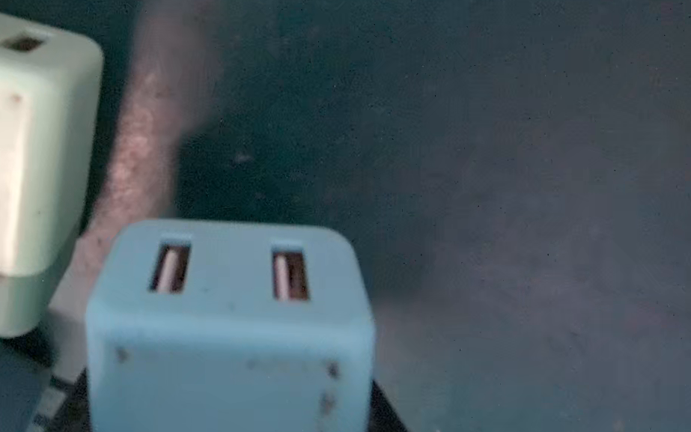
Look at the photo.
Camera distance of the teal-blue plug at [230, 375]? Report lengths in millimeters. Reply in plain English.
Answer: The teal-blue plug at [230, 375] lies at roughly 71 millimeters from the camera.
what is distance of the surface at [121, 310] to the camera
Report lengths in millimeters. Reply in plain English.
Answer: The scene depth at the surface at [121, 310] is 67 millimeters.
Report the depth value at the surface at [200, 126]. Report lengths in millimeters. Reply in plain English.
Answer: In camera coordinates, the surface at [200, 126] has a depth of 94 millimeters.
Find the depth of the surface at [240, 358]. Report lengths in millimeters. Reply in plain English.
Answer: The distance from the camera to the surface at [240, 358] comes out to 71 millimeters.
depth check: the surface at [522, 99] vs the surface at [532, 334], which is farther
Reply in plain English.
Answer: When the surface at [522, 99] and the surface at [532, 334] are compared by camera distance, the farther is the surface at [532, 334].
